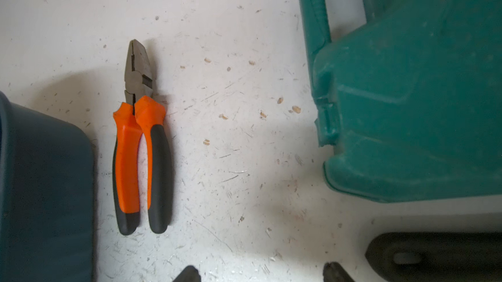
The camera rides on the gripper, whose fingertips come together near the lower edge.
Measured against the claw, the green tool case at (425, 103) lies right.
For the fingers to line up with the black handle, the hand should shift 10.0 cm right.
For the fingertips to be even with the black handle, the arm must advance 1.1 cm.
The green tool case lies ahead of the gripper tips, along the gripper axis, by 2.0 cm.
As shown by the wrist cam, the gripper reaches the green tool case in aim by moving up.
